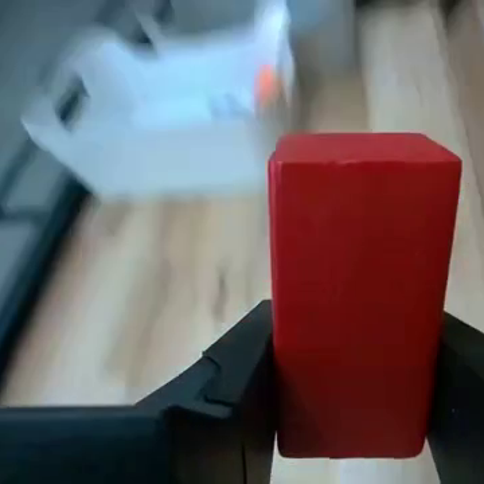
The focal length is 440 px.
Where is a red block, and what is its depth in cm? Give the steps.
Position in the image: (358, 291)
Edges: (272, 295), (444, 295)
Size in the image = 444 - 272 = 172 px
Actual size ~ 3.0 cm
Depth = focal length * actual size / size in the image = 440 * 3.0 / 172 = 7.7 cm
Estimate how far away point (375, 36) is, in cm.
44.0
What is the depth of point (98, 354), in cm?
28.9
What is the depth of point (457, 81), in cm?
37.2
